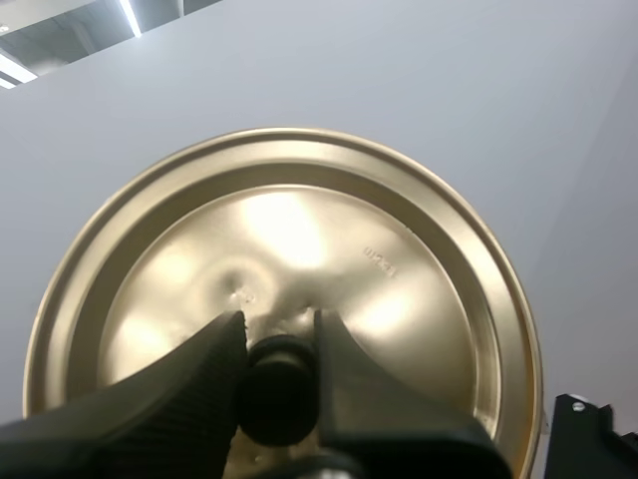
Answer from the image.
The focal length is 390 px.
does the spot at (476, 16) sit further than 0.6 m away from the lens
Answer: Nope.
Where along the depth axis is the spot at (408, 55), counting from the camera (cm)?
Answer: 40.4 cm.
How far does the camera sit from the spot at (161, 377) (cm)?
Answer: 8.0 cm.
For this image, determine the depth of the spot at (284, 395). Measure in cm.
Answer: 11.3 cm.
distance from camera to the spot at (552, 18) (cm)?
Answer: 44.6 cm.
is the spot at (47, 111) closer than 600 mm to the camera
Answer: Yep.
